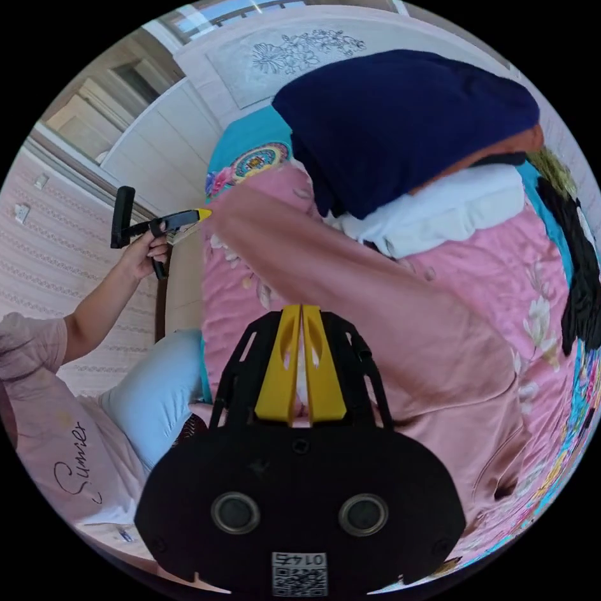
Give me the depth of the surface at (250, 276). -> 28.0 centimeters.
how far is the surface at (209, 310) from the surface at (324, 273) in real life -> 21.7 centimeters.
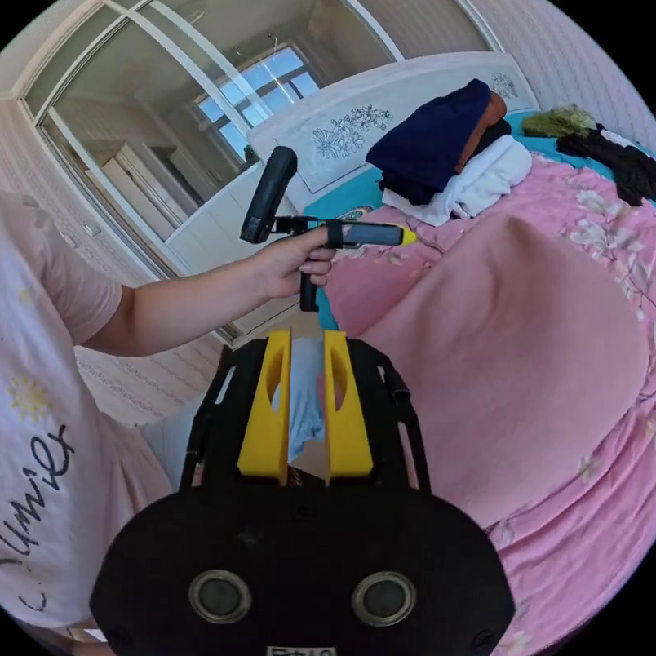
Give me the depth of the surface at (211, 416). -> 6.9 centimeters.
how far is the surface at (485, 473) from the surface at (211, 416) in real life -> 22.4 centimeters.
